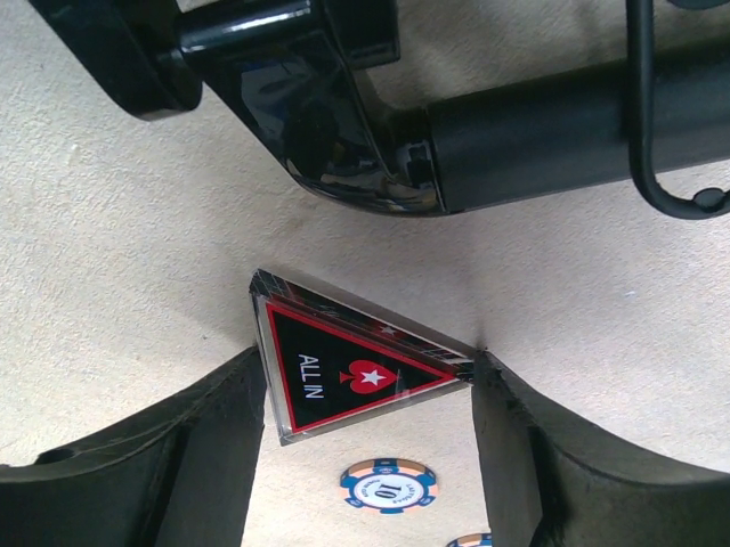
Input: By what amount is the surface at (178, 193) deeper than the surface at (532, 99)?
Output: 0.037 m.
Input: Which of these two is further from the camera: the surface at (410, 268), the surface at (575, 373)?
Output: The surface at (575, 373).
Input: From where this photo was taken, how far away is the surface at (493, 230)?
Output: 0.118 m.
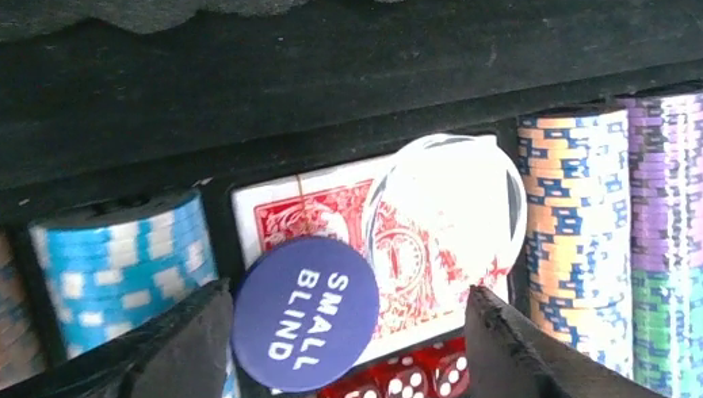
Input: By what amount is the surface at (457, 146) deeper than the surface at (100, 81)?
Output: 0.066 m.
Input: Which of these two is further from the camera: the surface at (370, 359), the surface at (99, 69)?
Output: The surface at (370, 359).
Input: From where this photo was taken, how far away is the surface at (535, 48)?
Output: 0.156 m.
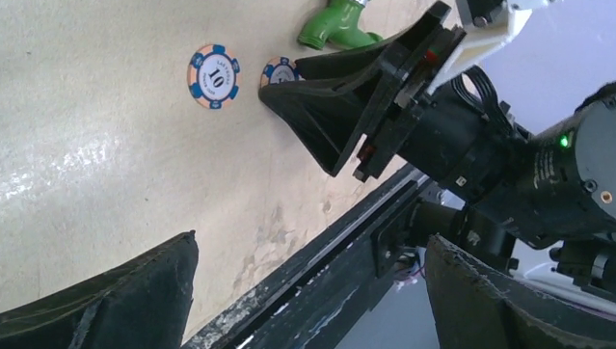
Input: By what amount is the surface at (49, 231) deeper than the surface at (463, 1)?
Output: 0.029 m.
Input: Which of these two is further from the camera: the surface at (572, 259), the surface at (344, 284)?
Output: The surface at (344, 284).
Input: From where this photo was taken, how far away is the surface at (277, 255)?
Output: 0.360 m.
